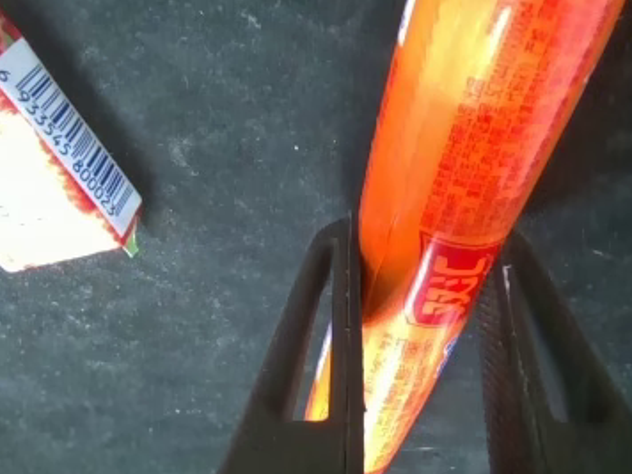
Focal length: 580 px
The estimated distance from pixel (x=150, y=359) to the orange-red plastic-wrapped sausage stick at (x=474, y=171) is 123 mm.
Between pixel (x=442, y=93) and pixel (x=9, y=105), the one more in the foreground is pixel (x=442, y=93).
In this image, the depth of the orange-red plastic-wrapped sausage stick at (x=474, y=171) is roughly 87 mm.
Looking at pixel (x=150, y=359) and pixel (x=595, y=6), what sits nearer the lens is pixel (x=595, y=6).
Going straight from pixel (x=9, y=105) to pixel (x=128, y=158) covers 25 mm.
Relative to the camera, pixel (x=169, y=244) sits at a depth of 140 mm.
Pixel (x=128, y=158) is more remote from the camera than pixel (x=506, y=57) by 49 mm.
